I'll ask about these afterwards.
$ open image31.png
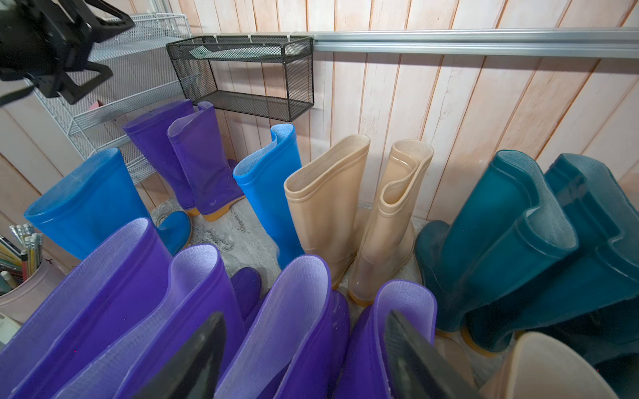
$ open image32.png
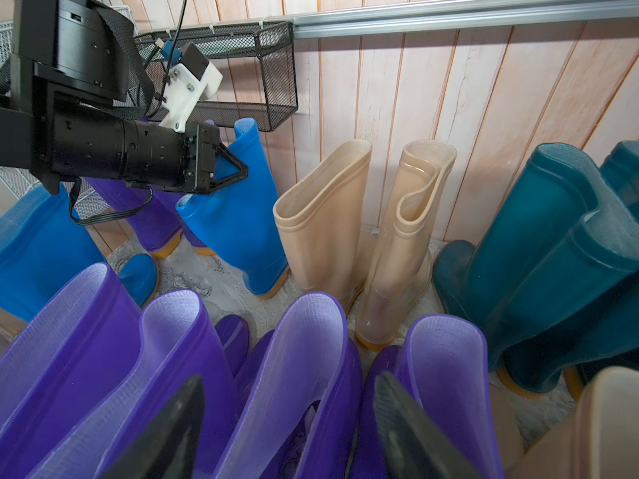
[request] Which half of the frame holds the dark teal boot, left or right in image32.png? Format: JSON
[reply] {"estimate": "right"}
